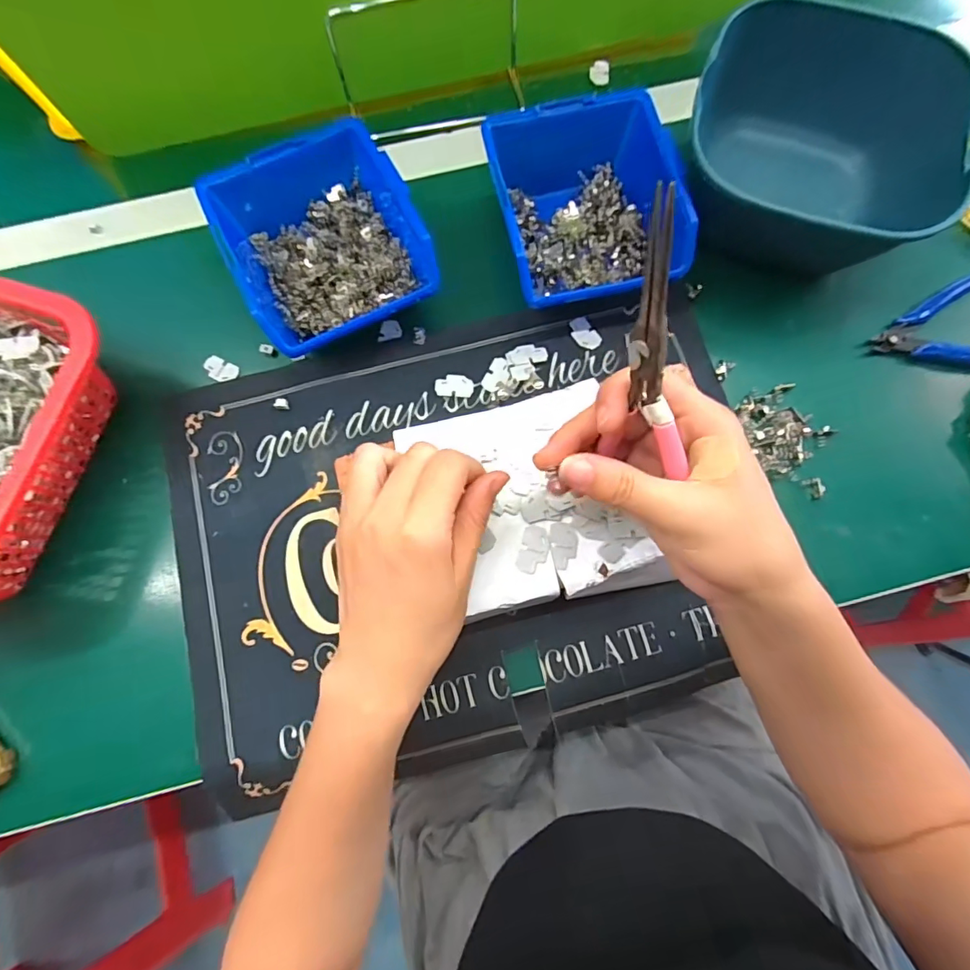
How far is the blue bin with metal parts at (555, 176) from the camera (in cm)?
34.5
